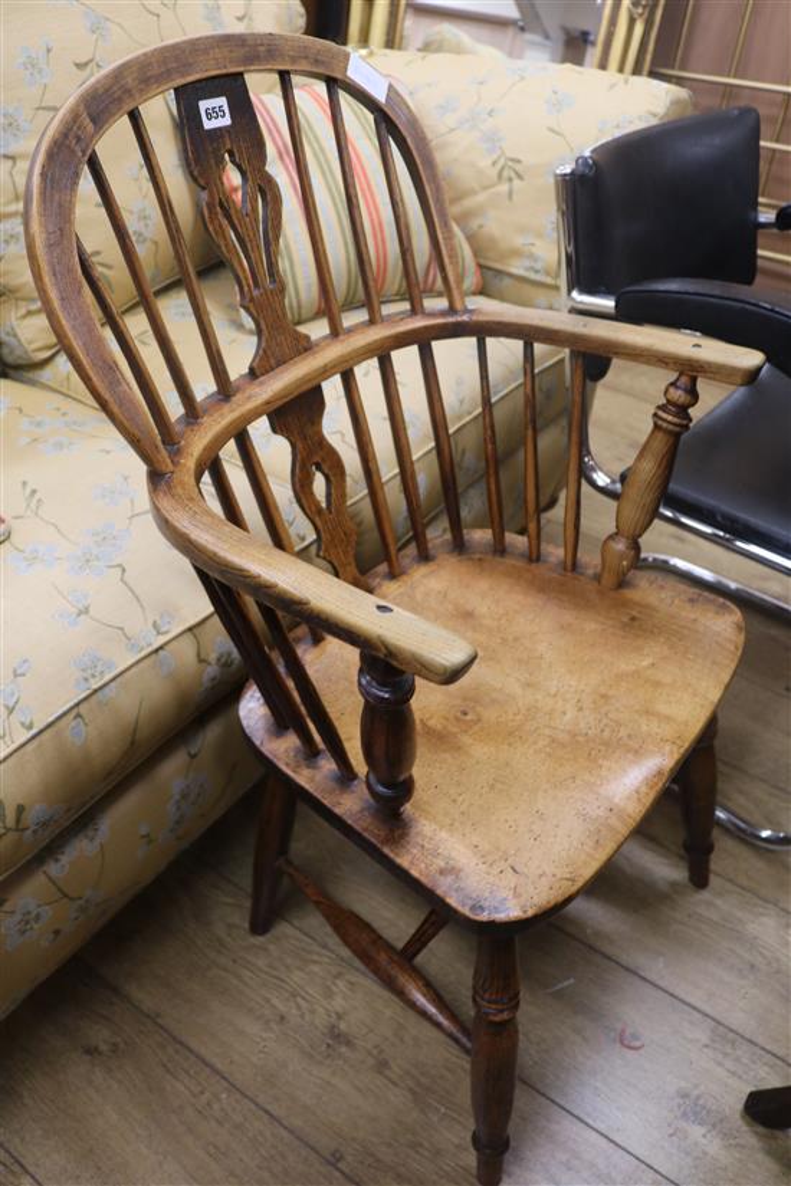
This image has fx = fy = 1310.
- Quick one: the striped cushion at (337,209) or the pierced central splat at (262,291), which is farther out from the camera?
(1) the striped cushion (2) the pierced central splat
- 1
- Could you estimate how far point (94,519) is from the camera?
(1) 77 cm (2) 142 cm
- 2
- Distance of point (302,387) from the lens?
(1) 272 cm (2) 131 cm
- 2
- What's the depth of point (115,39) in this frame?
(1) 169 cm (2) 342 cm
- 1
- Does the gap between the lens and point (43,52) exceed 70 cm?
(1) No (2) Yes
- 2
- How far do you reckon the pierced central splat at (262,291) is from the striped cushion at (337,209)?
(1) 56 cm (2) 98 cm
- 1
